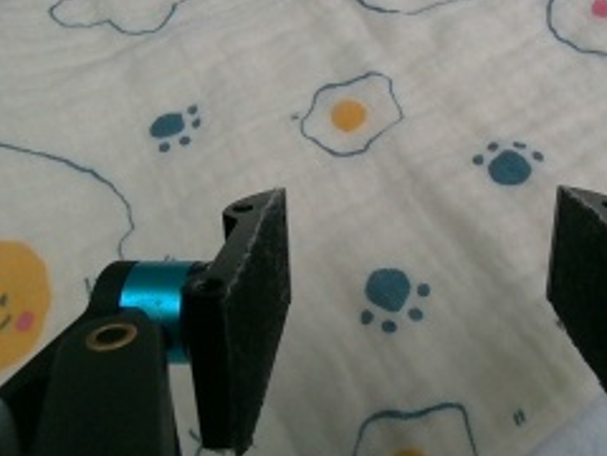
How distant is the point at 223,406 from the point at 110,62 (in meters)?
0.15

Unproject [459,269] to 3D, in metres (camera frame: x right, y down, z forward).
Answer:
(0.037, 0.010, 0.129)

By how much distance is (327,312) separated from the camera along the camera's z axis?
0.429 feet

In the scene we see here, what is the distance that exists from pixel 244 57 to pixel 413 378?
0.11 meters

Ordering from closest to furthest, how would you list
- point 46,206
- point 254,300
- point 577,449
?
point 254,300 < point 577,449 < point 46,206

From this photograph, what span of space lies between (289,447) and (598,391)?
6.6cm

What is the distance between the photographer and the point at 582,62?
0.492 ft

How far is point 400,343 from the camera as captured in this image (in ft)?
0.41

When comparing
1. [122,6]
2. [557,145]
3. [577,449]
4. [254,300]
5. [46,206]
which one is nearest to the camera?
[254,300]

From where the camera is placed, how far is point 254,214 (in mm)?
93

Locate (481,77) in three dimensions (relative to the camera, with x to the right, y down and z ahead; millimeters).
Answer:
(52, -44, 154)

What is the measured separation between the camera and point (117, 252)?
15.0cm

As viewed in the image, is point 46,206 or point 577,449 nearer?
point 577,449

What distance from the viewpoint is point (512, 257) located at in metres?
0.13

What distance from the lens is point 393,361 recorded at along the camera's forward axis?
122 mm

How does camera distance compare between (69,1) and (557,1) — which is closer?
(557,1)

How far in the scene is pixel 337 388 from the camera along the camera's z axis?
0.401 ft

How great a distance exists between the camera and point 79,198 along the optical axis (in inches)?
6.36

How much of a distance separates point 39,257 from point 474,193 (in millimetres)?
116

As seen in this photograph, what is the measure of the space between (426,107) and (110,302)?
10.6 cm

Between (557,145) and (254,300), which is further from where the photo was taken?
(557,145)

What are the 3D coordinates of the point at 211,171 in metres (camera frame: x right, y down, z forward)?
(-0.025, -0.016, 0.157)

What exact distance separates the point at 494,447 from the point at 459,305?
3.1 cm
